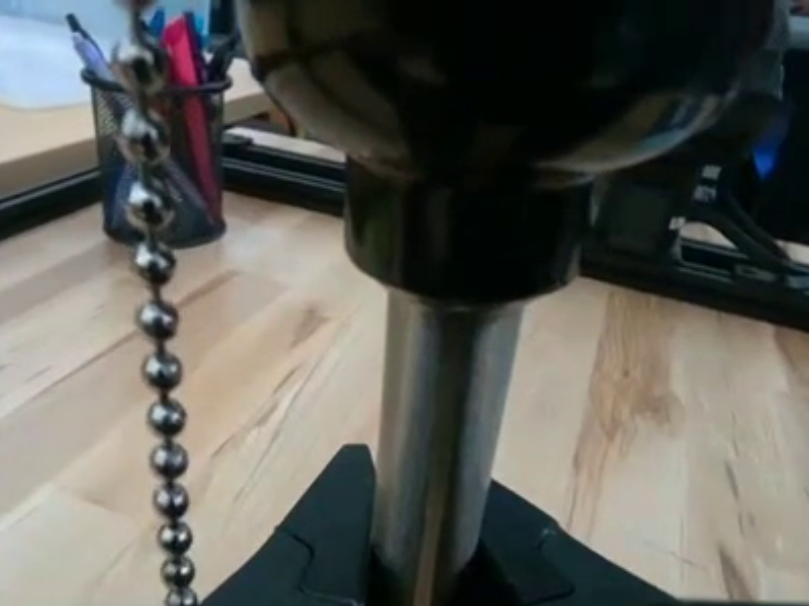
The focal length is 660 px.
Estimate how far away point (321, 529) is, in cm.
7.4
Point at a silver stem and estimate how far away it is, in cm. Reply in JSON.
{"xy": [451, 345], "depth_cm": 6.1}
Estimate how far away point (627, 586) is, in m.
0.063
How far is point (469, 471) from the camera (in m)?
0.066
